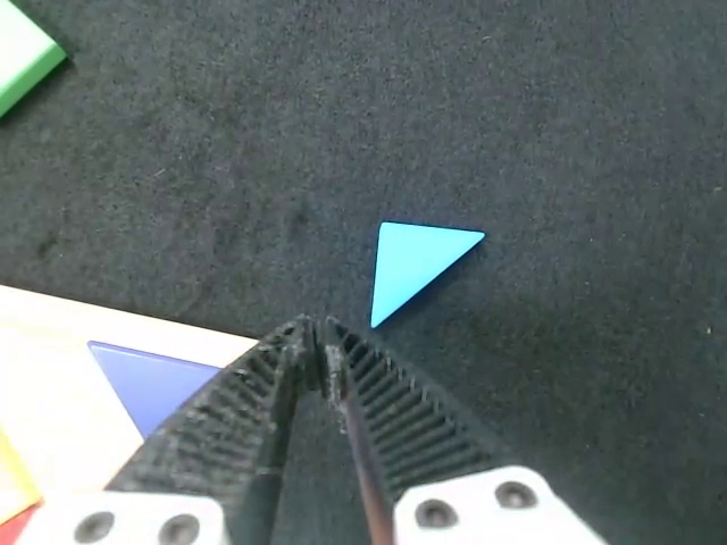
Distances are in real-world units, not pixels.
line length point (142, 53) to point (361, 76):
7.6cm
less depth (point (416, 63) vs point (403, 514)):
Point (403, 514)
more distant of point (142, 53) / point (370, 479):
Point (142, 53)
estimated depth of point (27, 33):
17.0cm
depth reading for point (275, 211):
17.4cm
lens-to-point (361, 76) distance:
18.0cm
